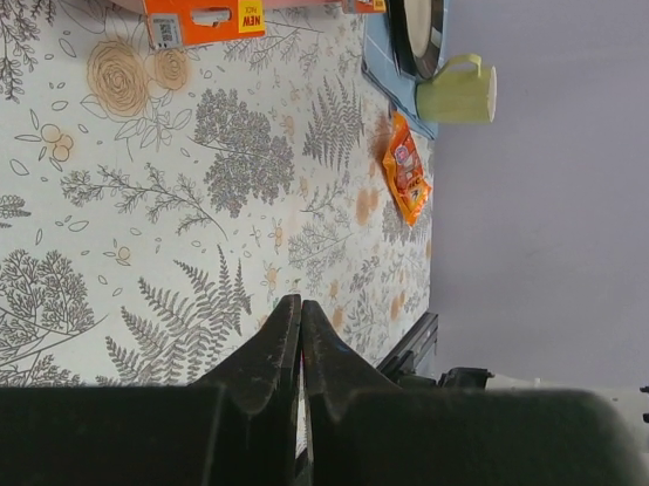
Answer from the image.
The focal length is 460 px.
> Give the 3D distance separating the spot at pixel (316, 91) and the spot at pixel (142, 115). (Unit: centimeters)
22.1 centimeters.
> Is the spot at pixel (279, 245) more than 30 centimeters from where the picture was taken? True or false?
True.
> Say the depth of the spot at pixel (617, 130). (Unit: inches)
31.1 inches.
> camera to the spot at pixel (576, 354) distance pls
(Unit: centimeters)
87.1 centimeters.
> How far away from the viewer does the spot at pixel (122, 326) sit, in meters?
0.251 meters.
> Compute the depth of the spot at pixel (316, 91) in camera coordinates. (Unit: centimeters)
44.0 centimeters.
